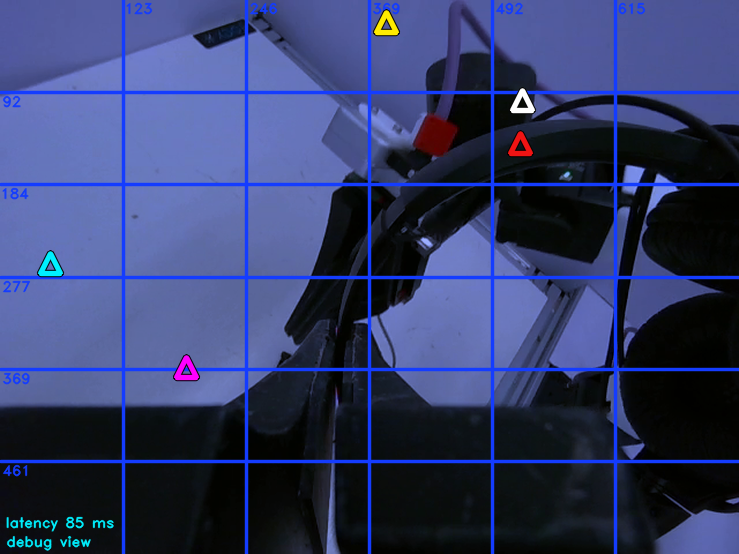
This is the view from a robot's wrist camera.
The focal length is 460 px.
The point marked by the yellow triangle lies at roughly 699 mm from the camera.
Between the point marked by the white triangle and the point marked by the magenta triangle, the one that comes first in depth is the point marked by the white triangle.
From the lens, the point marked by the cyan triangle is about 475 mm away.
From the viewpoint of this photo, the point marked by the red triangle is 105 mm away.
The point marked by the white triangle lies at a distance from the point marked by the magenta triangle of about 406 mm.
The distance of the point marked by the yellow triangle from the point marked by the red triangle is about 699 mm.
